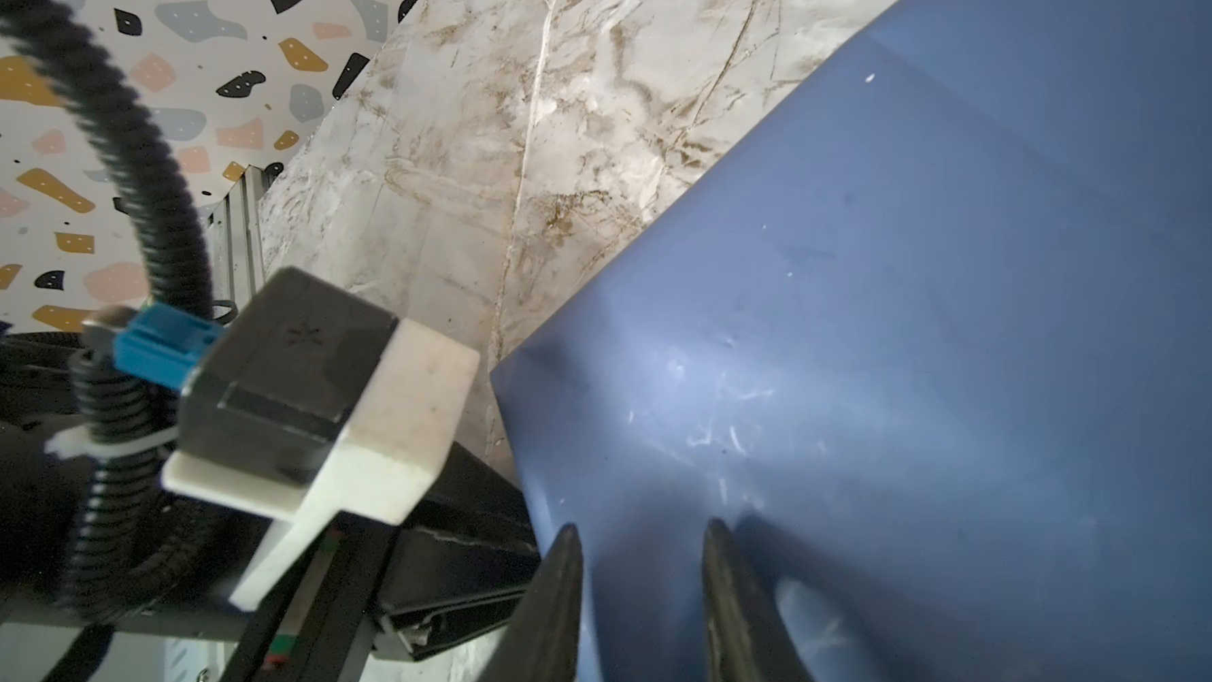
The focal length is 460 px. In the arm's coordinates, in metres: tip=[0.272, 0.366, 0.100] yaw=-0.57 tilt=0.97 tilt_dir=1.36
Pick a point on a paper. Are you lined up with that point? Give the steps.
Paper: at (954, 304)
Where the gripper would land if lowered vertically: (654, 543)
Offset right in the image ≈ 0.066 m
Offset up in the image ≈ 0.040 m
Image right, in the arm's axes = (cos(yaw), sin(yaw)) = (cos(-0.57), sin(-0.57)) = (0.842, -0.540)
Image up, in the arm's axes = (-sin(yaw), cos(yaw)) = (0.540, 0.842)
Move = offset right · image right + offset up · image up = 0.066 · (0.842, -0.540) + 0.040 · (0.540, 0.842) = (0.077, -0.002) m
Goal = tip + move = (0.272, 0.366) + (0.077, -0.002) = (0.349, 0.364) m
Distance to move = √(0.077² + (-0.002)²) = 0.077 m
Lined up (within 0.02 m)? 0.077 ≥ 0.02, so no
